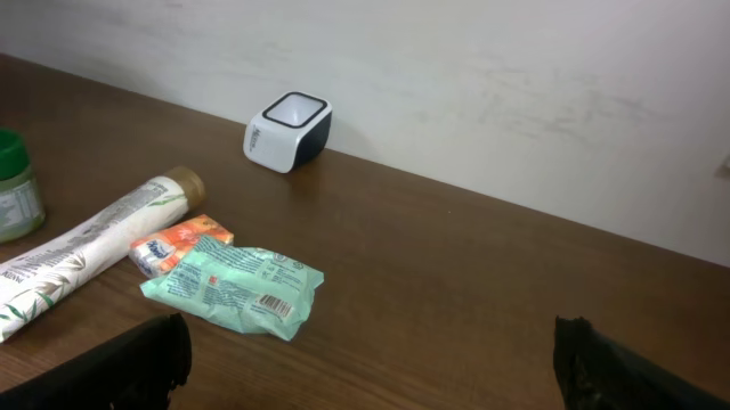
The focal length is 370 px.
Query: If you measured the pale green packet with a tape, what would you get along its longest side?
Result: 0.109 m.
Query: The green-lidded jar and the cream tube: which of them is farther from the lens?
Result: The green-lidded jar.
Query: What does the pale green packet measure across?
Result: 0.064 m.
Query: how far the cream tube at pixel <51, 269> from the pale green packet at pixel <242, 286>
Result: 0.139 m.
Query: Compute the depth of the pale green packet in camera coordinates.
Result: 0.290 m.
